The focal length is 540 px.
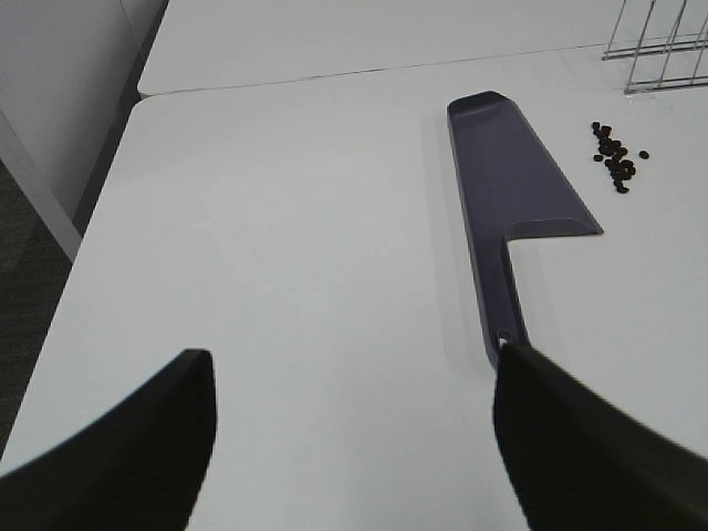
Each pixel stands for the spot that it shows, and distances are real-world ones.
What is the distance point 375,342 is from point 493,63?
16.51 inches

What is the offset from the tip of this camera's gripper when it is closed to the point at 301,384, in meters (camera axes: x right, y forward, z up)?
(-0.037, 0.285, -0.074)

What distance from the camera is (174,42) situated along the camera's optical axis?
774 millimetres

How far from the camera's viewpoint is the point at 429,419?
37.9cm

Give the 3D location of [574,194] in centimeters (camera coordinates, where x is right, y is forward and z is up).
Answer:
(20.9, 51.4, 4.4)

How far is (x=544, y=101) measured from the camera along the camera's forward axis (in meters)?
0.62

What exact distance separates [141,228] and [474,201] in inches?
12.66

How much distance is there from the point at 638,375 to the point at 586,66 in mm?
409

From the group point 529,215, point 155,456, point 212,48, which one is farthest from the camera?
point 212,48

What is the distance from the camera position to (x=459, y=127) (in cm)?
59.3

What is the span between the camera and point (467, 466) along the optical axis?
0.36 meters

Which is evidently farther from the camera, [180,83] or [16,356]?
[16,356]

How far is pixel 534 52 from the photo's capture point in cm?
68.5

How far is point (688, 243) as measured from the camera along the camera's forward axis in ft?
1.52

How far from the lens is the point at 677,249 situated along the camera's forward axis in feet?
1.51

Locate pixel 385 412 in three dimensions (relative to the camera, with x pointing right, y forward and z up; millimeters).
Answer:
(24, 385, -120)

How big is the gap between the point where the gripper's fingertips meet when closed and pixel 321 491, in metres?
0.27

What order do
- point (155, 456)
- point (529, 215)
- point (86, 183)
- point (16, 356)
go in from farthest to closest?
point (16, 356), point (86, 183), point (529, 215), point (155, 456)

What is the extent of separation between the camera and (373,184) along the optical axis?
21.46 inches

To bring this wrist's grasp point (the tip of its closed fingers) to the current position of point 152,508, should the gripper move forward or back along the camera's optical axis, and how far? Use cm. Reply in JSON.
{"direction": "back", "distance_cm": 3.5}

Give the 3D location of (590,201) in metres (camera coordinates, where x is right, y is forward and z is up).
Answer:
(0.220, 0.508, 0.037)

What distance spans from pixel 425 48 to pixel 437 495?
554 mm

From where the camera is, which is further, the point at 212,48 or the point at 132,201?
the point at 212,48

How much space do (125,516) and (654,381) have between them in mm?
397

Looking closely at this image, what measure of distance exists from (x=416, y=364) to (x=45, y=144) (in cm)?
43.4

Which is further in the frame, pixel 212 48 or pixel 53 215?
pixel 212 48

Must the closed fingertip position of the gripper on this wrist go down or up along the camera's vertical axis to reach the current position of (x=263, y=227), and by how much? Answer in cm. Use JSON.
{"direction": "up", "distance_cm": 4.5}
